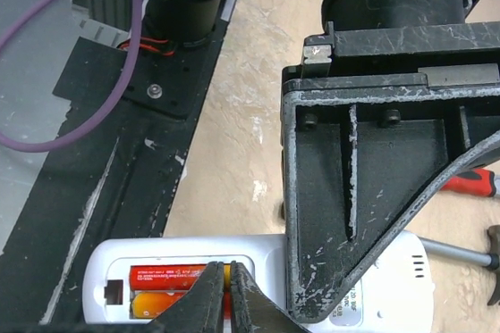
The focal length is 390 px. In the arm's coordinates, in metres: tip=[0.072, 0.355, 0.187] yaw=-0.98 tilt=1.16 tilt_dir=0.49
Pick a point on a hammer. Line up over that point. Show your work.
Hammer: at (499, 260)
Spot straight below the gripper: (178, 305)
Gap right in the picture ≈ 0.305 m
Gap up in the picture ≈ 0.046 m
Picture right, in the arm's axes = (cos(yaw), sin(yaw)) = (cos(-0.98), sin(-0.98)) = (0.557, -0.830)
Picture up, in the arm's axes = (-sin(yaw), cos(yaw)) = (0.830, 0.557)
Move = gap right × picture right + gap up × picture up = 0.305 × (0.557, -0.830) + 0.046 × (0.830, 0.557) = (0.208, -0.228) m
New position = tip + move = (0.072, 0.355) + (0.208, -0.228) = (0.280, 0.127) m
Distance to move = √(0.208² + (-0.228)²) = 0.309 m
Lined up to begin with (within 0.02 m)? 0.309 ≥ 0.02, so no
